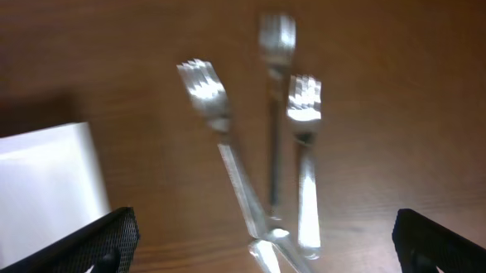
The horizontal and vertical correction to target the metal fork at [276, 26] is 13 millimetres to the right and 48 millimetres up.
The metal fork at [276, 26] sits 269 millimetres from the camera.
